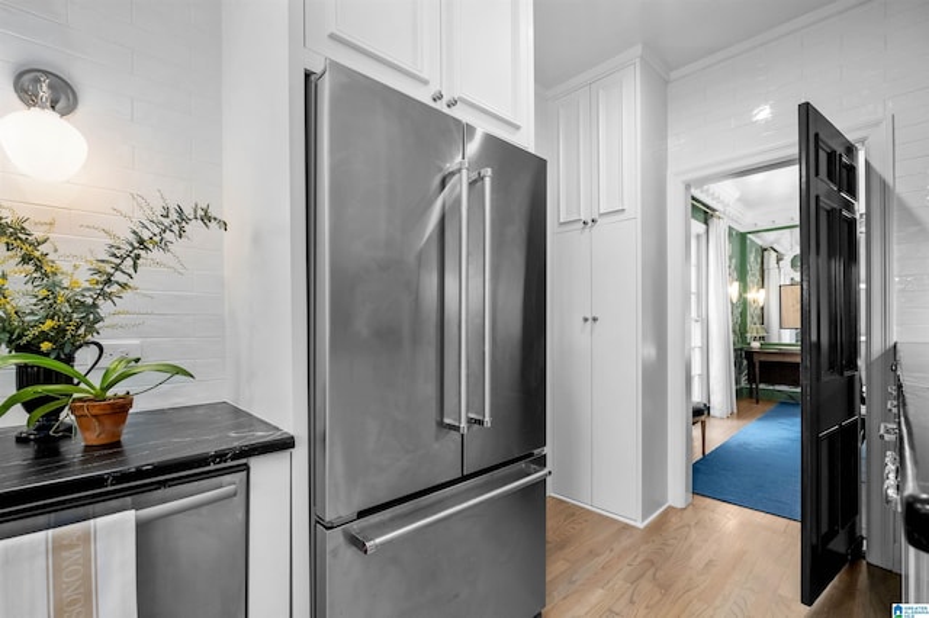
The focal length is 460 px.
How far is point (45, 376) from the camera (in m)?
1.18
